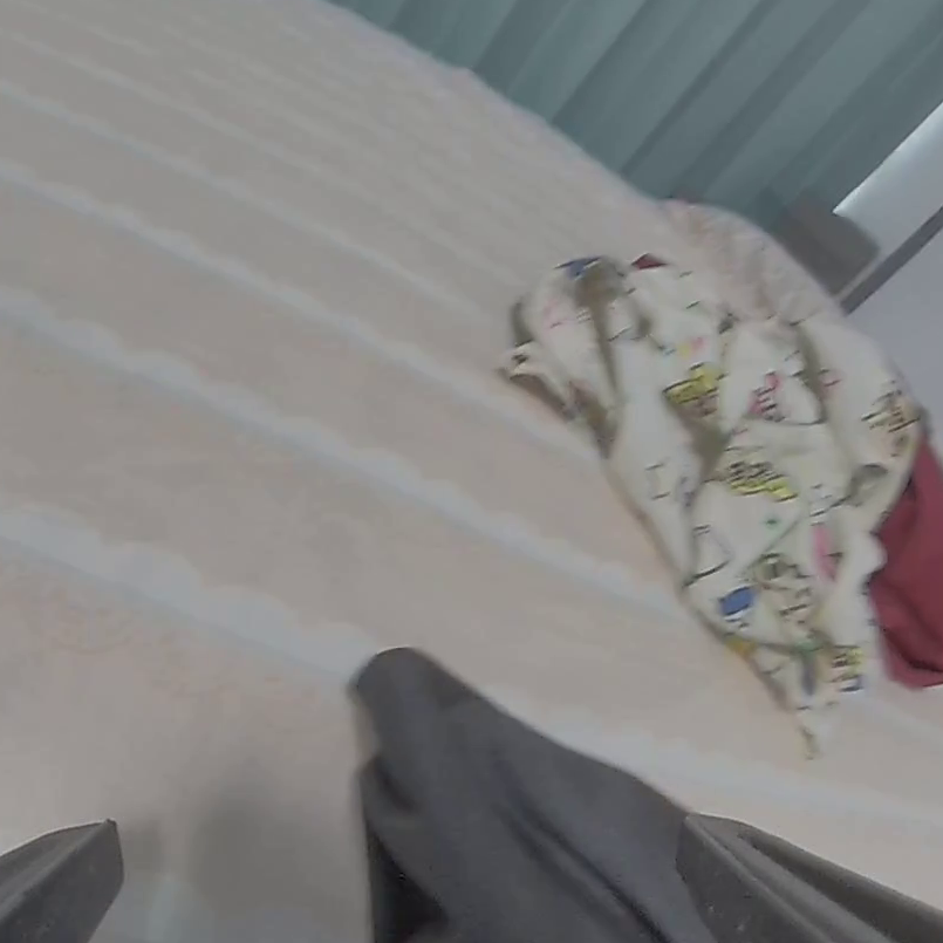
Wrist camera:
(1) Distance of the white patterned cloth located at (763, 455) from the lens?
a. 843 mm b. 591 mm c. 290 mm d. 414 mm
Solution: c. 290 mm
